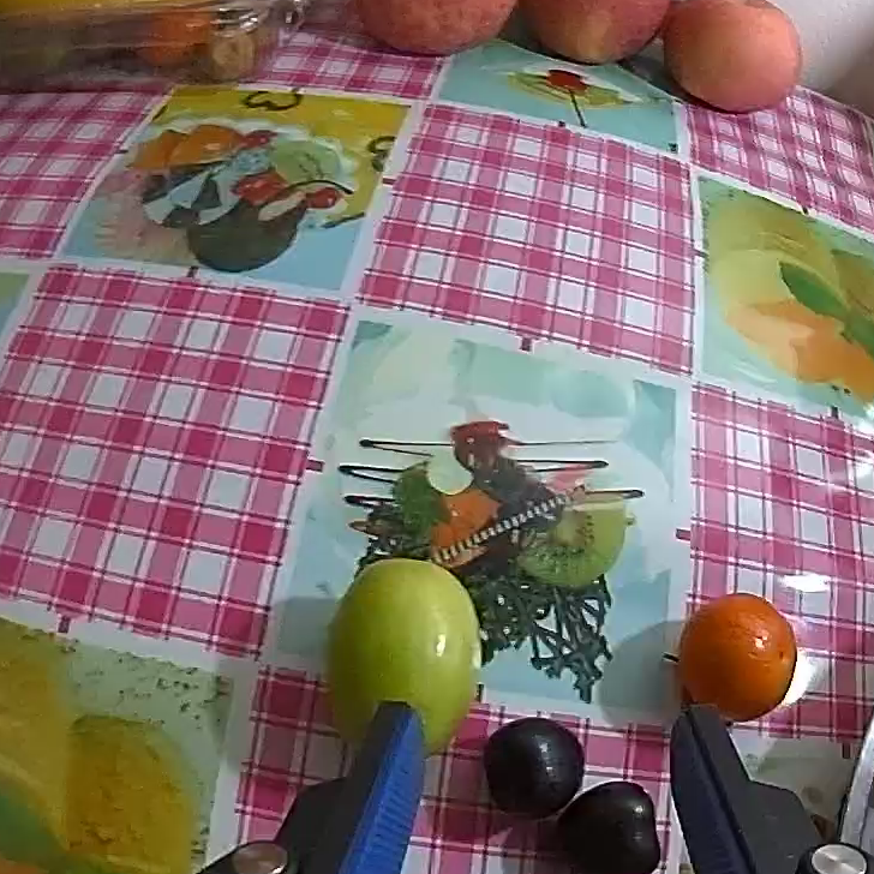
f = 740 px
Q1. need width of the orange
Tell me briefly.
A1. The orange has a width of 3.7 cm.

Q2. The orange seen at [738, 656] from the green fruit seen at [405, 652], distance? Use a full sentence.
A2. The segment joining the orange and the green fruit has a length of 8.8 cm.

